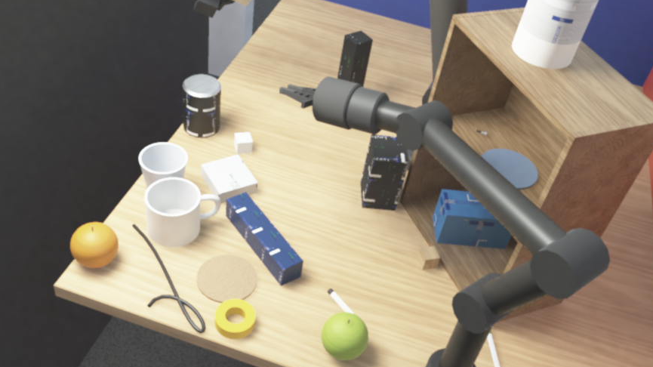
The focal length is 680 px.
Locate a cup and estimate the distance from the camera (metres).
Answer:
(162,162), 1.247 metres

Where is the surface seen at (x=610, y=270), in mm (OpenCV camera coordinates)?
(524, 161, 1264)

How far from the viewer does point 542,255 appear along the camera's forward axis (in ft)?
2.484

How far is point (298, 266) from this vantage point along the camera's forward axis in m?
1.129

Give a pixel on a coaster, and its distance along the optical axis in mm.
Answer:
(226, 278), 1128 mm

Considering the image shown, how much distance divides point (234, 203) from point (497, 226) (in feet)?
1.530

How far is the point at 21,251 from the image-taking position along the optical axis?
1.420m

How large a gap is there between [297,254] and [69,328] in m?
0.906

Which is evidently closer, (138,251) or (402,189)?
(138,251)

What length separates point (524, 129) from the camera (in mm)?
1197

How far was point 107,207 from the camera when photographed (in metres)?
1.756

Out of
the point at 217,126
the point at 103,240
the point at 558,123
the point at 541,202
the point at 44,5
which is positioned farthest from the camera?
the point at 217,126

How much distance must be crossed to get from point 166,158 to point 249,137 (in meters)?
0.186

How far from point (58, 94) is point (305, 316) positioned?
2.294ft

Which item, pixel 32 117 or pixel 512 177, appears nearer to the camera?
pixel 512 177

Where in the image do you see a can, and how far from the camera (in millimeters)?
(201,106), 1322 millimeters

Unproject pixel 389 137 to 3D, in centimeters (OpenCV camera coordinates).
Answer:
(11.6, -8.5, 126.5)

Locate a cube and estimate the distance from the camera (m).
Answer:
(207, 3), 1.372 m

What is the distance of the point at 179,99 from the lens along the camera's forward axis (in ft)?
6.587

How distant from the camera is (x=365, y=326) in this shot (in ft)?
3.382

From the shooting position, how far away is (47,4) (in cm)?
125.3
